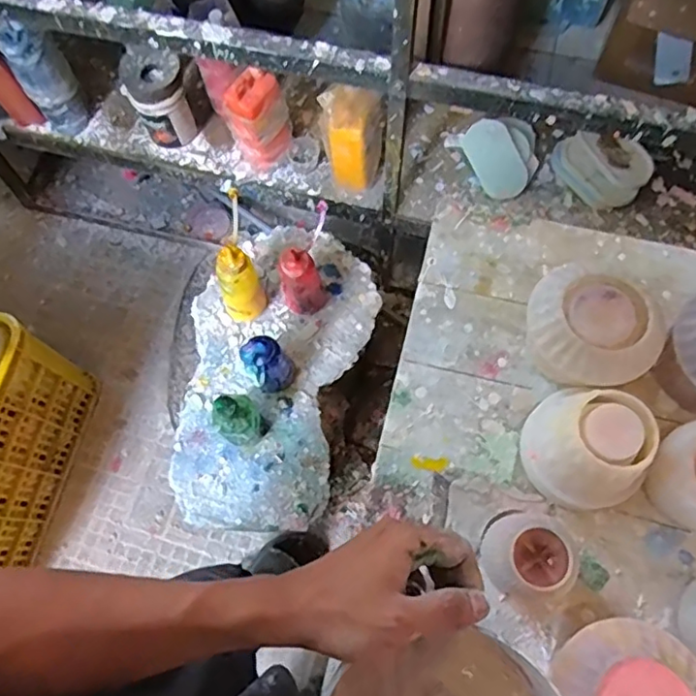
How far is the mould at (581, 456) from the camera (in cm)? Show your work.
Endpoints: (519, 446), (659, 446)
Real size ≈ 13.4 cm
Apparent size = 659 − 519 = 140 px
Focal length ≈ 590 px
Depth = focal length × real size ÷ apparent size = 590 × 13.4 ÷ 140 = 56.5 cm
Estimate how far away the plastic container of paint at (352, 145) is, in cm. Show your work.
Endpoints: (358, 87), (351, 190)
Real size ≈ 19.3 cm
Apparent size = √((358 − 351)² + (190 − 87)²) = 103 px
Depth = focal length × real size ÷ apparent size = 590 × 19.3 ÷ 103 = 110.6 cm
